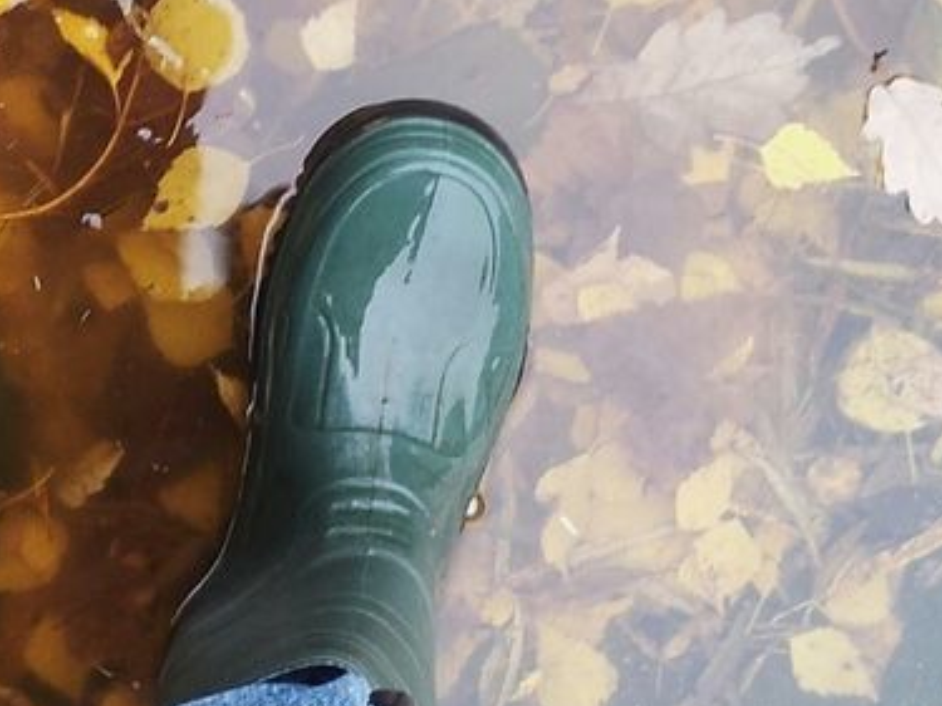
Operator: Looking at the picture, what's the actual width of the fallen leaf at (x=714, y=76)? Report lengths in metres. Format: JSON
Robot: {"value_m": 0.046}
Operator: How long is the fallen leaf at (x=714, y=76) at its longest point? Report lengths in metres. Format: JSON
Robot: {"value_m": 0.093}
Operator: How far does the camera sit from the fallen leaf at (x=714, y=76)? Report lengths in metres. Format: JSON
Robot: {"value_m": 0.911}
